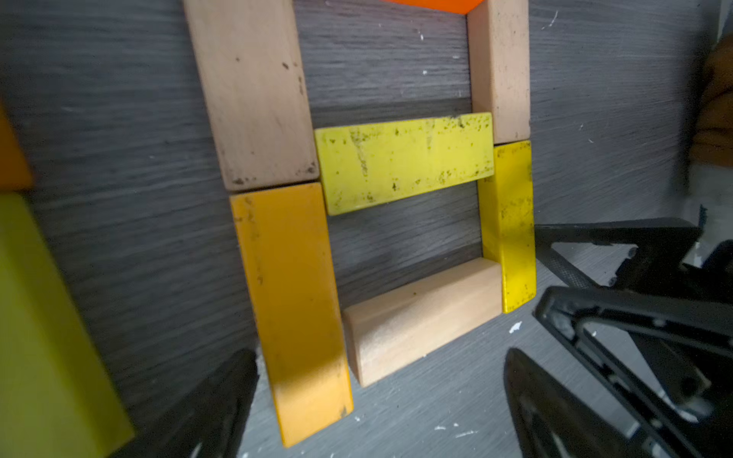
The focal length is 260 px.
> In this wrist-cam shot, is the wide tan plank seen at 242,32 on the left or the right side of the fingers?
left
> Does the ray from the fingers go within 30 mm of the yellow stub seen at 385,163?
no
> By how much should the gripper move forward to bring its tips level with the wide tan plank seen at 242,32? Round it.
1 in
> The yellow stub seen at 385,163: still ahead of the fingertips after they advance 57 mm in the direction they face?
no
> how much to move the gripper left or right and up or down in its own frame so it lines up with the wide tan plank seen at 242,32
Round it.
2 in left, 4 in up
